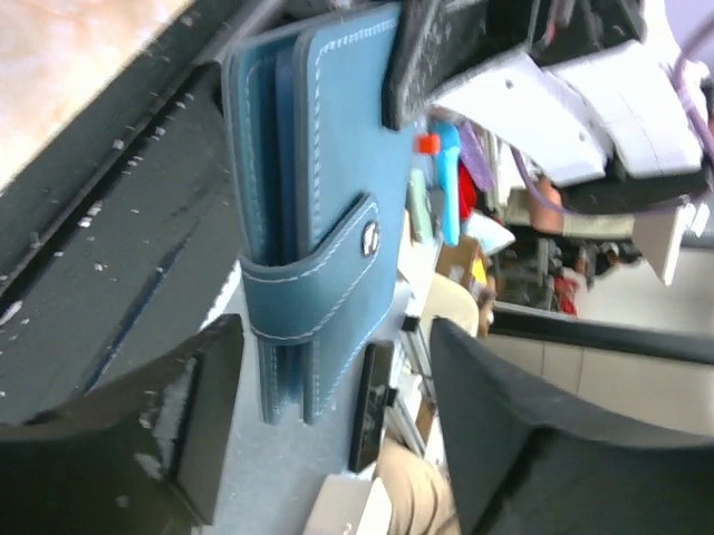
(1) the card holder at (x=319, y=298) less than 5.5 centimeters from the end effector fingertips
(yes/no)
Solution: Yes
